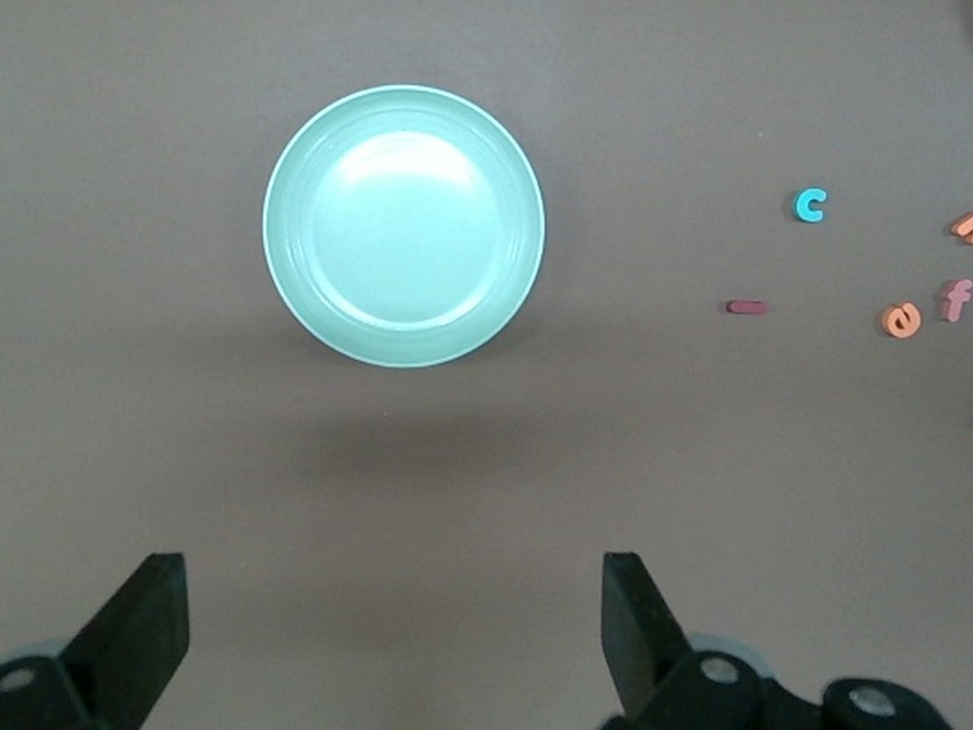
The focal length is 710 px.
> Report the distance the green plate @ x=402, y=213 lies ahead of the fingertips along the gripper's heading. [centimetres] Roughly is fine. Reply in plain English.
Looking down the gripper's axis, the fingertips are behind the green plate @ x=402, y=213 by 36 cm.
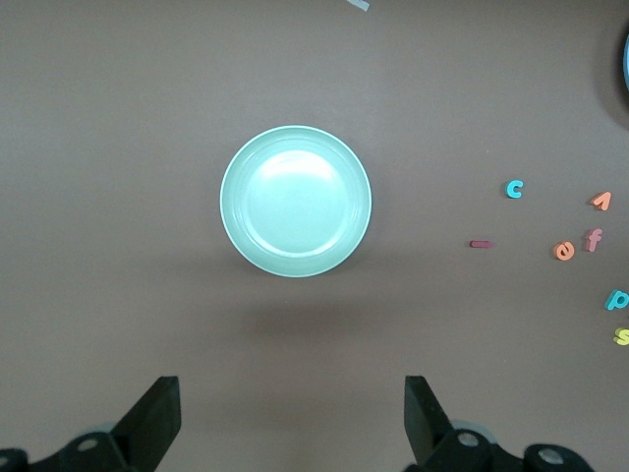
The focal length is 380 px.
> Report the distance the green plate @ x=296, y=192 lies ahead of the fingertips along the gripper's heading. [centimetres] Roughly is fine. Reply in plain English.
Looking down the gripper's axis, the fingertips are behind the green plate @ x=296, y=192 by 36 cm.
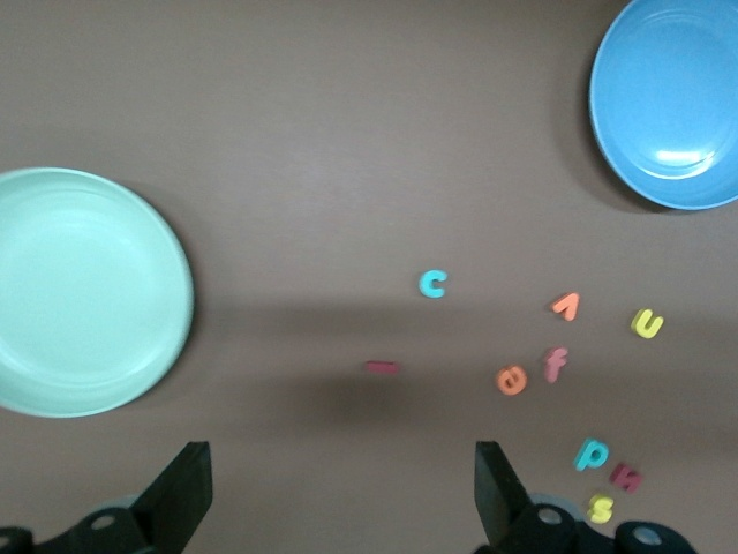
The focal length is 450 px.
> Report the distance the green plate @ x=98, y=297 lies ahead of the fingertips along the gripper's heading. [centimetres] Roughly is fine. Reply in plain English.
Looking down the gripper's axis, the fingertips are behind the green plate @ x=98, y=297 by 21 cm.
